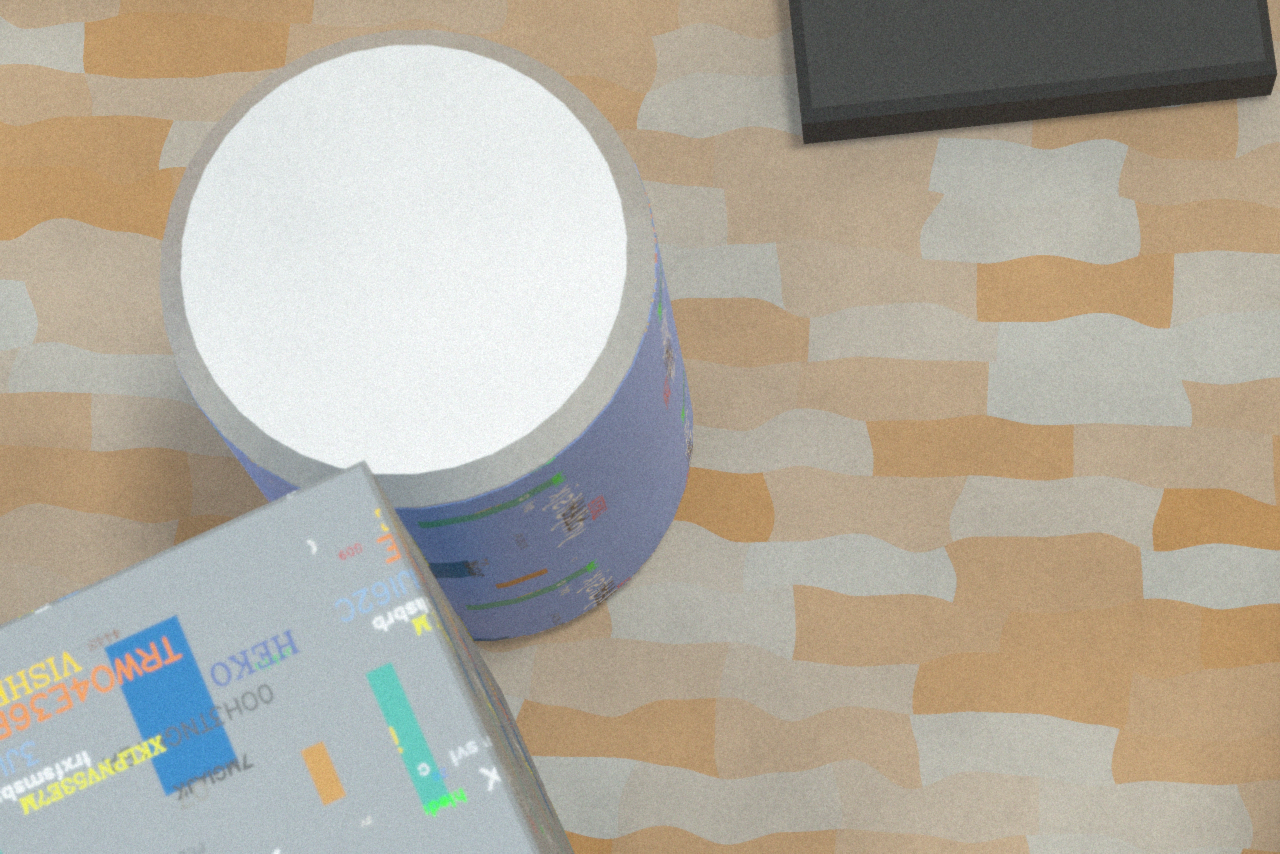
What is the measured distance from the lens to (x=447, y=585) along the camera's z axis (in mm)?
573

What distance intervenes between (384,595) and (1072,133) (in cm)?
22.7

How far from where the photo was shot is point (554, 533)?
559 mm

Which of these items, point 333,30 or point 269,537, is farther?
point 333,30

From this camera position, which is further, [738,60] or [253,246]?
[738,60]

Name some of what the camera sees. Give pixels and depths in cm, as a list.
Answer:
- can (440, 314): 52.3 cm

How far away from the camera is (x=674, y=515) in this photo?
620mm

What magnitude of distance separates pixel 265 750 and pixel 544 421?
0.282 feet

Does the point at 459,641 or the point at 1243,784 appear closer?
the point at 459,641

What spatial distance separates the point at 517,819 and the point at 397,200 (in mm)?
118

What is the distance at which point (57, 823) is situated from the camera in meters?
0.45

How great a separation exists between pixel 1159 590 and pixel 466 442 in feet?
0.50

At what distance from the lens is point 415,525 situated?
0.53m

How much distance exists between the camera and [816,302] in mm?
634

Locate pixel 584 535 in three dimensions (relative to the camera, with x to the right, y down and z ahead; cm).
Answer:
(-0.9, 1.7, 57.1)

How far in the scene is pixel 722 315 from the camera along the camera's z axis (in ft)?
2.08

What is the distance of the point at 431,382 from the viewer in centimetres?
52.0

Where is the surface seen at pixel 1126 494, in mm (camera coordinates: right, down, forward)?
(84, 12, 621)
